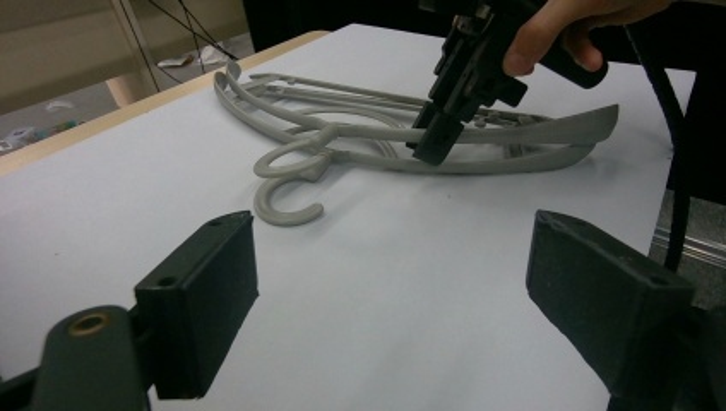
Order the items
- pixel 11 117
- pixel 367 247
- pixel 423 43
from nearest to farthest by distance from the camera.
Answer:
pixel 367 247
pixel 423 43
pixel 11 117

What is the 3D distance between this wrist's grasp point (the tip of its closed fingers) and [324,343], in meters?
0.121

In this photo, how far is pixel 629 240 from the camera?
0.253 meters

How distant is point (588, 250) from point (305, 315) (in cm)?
17.5

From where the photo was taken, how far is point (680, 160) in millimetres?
314

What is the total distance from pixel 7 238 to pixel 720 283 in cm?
130.4

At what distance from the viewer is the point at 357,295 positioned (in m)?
0.231

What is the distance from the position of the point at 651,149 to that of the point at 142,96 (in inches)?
73.12

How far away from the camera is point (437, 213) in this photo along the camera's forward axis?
285mm

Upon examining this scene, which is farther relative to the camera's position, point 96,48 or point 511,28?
point 96,48

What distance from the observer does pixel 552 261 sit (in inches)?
3.54

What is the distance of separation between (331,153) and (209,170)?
116 mm

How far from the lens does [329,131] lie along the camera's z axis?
34.1cm

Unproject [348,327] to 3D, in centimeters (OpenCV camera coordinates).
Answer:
(-0.8, 7.1, 21.4)

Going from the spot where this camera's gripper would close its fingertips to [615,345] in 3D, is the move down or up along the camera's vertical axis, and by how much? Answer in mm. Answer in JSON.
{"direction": "down", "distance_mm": 20}

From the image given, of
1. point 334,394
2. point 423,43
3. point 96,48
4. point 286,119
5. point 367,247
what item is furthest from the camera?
point 96,48

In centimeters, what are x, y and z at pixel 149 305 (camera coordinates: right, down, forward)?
(-3.8, 1.8, 6.5)

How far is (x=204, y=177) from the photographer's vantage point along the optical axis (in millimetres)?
334

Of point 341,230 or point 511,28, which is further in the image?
point 341,230

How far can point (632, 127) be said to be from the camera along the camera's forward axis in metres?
0.362

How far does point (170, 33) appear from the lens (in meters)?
1.506

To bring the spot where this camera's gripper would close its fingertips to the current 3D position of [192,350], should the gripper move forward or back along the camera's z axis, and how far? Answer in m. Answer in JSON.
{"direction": "back", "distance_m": 0.046}

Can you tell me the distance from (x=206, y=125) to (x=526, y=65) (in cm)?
32.5

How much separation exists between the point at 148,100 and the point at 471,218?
477 millimetres

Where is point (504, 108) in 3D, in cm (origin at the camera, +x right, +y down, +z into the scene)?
(15.0, -10.3, 39.5)

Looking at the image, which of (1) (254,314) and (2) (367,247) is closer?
(1) (254,314)

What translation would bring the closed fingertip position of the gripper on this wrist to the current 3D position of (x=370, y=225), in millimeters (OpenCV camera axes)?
(-4, 7, 164)
